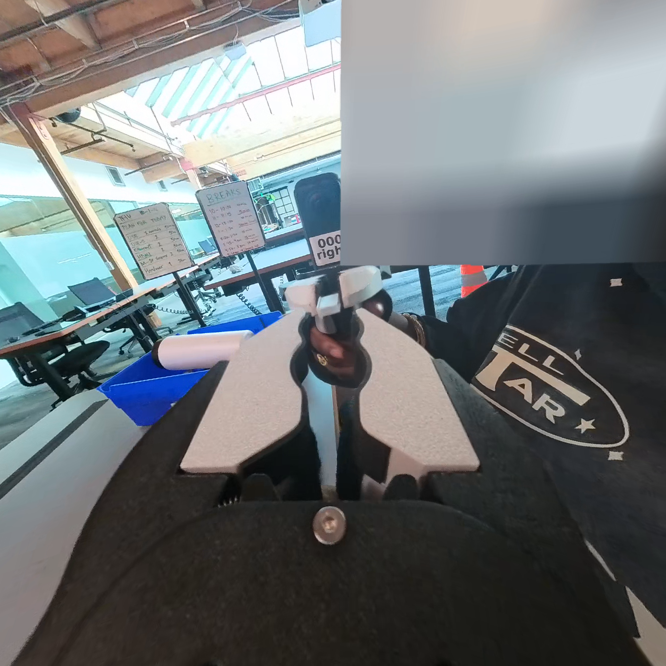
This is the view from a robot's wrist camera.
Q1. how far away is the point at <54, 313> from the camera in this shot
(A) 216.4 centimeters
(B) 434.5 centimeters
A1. B

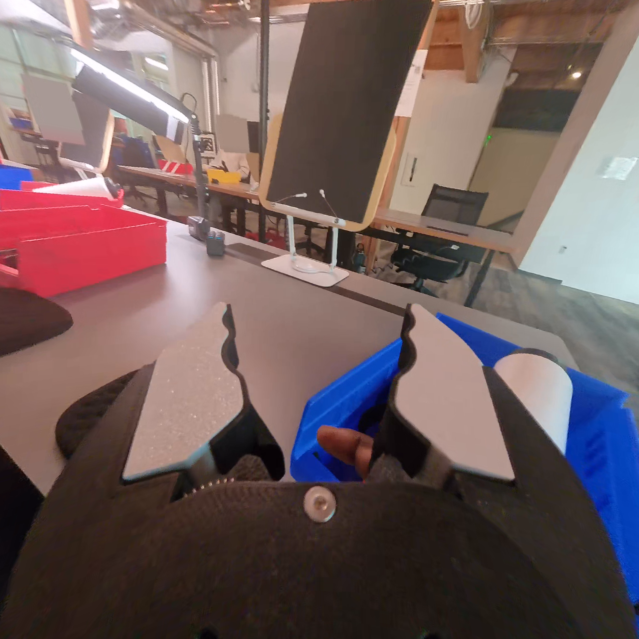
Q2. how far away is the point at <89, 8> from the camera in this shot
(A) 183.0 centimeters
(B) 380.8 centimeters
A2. B

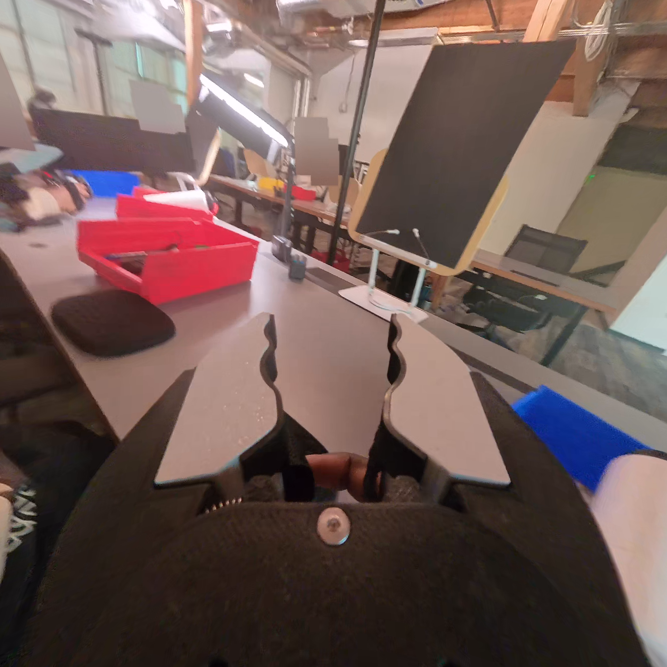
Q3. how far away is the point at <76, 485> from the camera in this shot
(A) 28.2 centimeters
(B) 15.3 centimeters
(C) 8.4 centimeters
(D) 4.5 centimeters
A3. A

